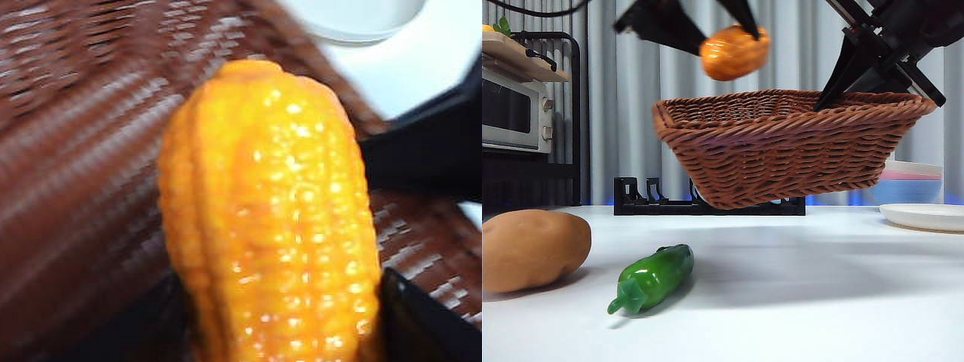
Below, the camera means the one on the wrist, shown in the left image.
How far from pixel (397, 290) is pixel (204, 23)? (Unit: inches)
A string stretched from pixel (204, 23) to pixel (397, 290) would measure 9.4in.
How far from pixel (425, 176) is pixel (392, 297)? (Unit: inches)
A string stretched from pixel (392, 297) to pixel (425, 176) would measure 4.6in.
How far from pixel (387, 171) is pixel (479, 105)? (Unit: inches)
A string stretched from pixel (479, 105) to pixel (387, 171) would measure 1.8in.
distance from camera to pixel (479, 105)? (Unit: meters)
In camera coordinates, pixel (479, 105) has a depth of 0.197m.
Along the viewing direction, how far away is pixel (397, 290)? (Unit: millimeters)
The distance between the lens and pixel (397, 290) is 114mm.
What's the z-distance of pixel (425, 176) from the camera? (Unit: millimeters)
Pixel (425, 176) lies at roughly 219mm from the camera.
